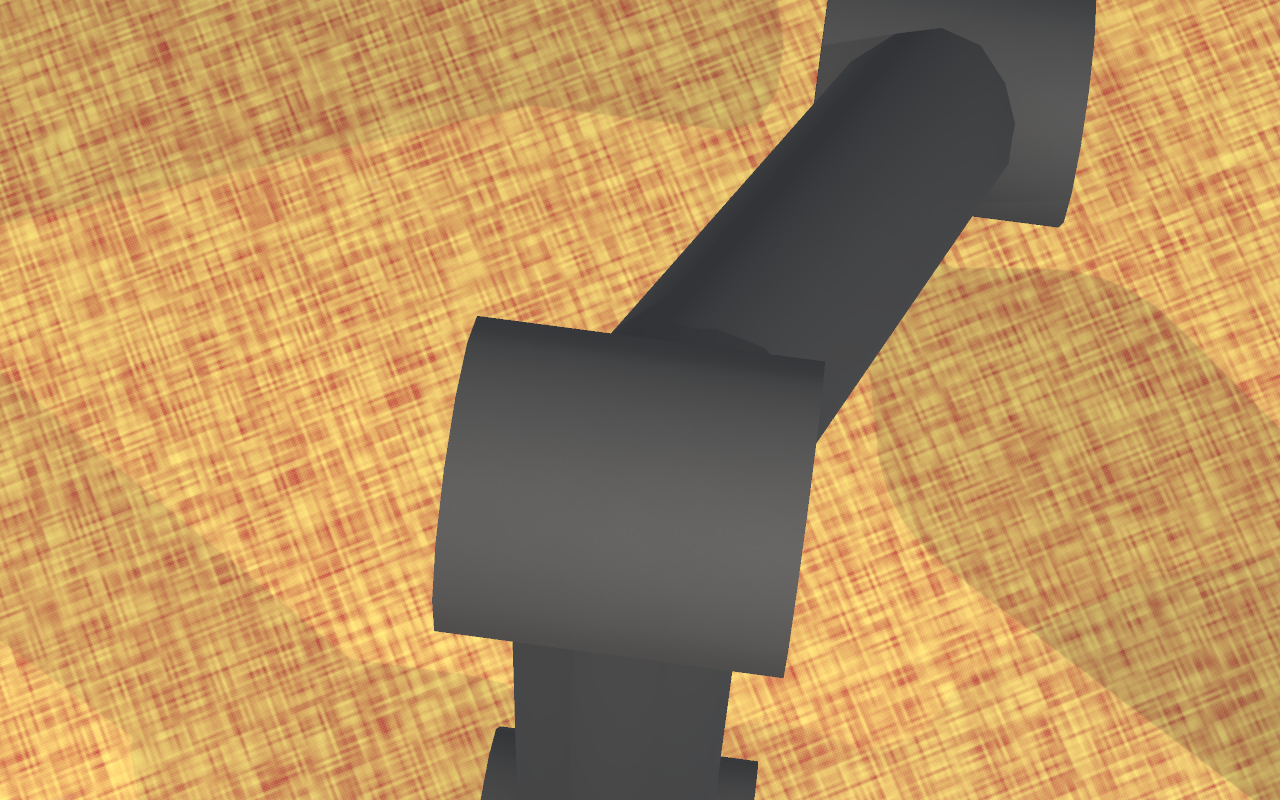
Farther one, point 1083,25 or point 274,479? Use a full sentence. Measured from the camera, the farther of point 1083,25 and point 274,479 is point 274,479.
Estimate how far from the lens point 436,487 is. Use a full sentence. The camera is separated from point 436,487 by 1054 mm.
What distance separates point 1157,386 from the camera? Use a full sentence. Point 1157,386 has a depth from the camera of 1064 mm.
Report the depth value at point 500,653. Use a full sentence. The distance from the camera to point 500,653 is 1039 mm.
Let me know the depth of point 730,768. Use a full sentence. Point 730,768 lies at roughly 898 mm from the camera.
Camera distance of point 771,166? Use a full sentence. In this image, the depth of point 771,166 is roughly 803 mm.
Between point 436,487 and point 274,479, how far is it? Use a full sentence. In the real scene, point 274,479 and point 436,487 are separated by 53 mm, point to point.
